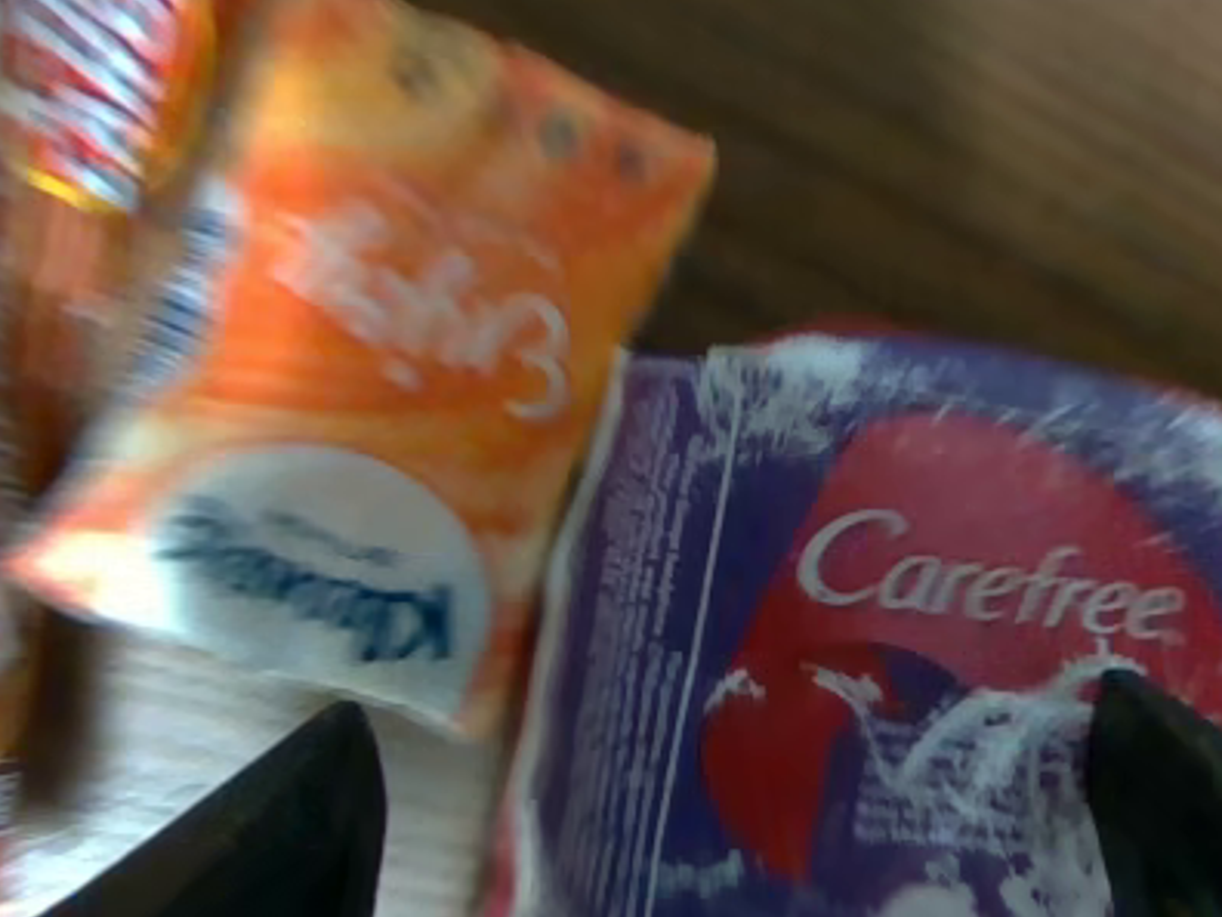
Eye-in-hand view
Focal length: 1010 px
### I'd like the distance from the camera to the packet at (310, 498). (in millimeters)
The camera sees the packet at (310, 498) at a depth of 97 millimeters.

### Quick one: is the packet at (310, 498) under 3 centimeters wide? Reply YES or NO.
NO

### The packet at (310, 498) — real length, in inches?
The estimated length of the packet at (310, 498) is 2.8 inches.

